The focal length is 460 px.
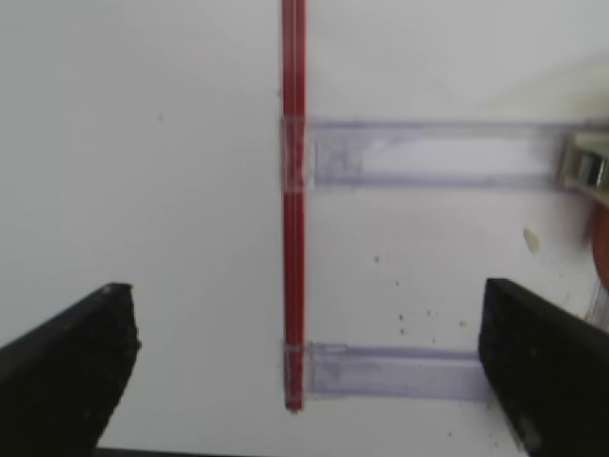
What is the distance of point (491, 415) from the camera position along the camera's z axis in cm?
28.6

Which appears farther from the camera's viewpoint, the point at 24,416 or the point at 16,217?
the point at 16,217

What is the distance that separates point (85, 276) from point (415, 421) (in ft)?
0.714

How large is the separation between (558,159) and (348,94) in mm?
104

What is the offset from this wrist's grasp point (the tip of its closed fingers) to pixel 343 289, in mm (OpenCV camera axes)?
(21, 19, 140)

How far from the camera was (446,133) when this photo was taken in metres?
0.224

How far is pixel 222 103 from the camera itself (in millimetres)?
227

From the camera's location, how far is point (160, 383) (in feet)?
0.973

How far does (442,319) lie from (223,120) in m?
0.162

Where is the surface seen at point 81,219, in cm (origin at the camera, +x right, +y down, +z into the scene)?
(-12.2, 0.7, 25.6)

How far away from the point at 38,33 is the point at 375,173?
6.84 inches

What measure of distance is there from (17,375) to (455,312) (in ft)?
0.749

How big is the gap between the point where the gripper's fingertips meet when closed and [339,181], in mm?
124

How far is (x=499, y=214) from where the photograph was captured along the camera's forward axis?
23.7 centimetres

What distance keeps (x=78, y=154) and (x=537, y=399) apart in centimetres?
23.0

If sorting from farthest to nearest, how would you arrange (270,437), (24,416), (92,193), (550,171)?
(270,437)
(92,193)
(550,171)
(24,416)

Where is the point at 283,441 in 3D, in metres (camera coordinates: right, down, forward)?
(-0.015, 0.154, 0.308)

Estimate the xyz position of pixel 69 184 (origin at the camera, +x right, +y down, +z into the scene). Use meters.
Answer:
(-0.125, -0.012, 0.249)

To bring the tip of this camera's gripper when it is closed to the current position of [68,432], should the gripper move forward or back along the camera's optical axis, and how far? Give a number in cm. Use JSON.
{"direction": "back", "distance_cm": 3.1}

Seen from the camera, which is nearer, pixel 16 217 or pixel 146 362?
pixel 16 217

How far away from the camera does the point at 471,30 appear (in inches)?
8.13

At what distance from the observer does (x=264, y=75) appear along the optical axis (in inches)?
8.67

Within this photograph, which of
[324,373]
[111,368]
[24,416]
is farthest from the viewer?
[324,373]

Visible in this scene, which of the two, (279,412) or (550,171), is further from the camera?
(279,412)

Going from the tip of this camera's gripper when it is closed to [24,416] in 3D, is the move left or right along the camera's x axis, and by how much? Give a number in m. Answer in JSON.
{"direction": "left", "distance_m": 0.047}

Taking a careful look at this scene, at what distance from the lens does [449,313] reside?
0.261m

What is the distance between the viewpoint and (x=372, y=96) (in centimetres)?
22.0
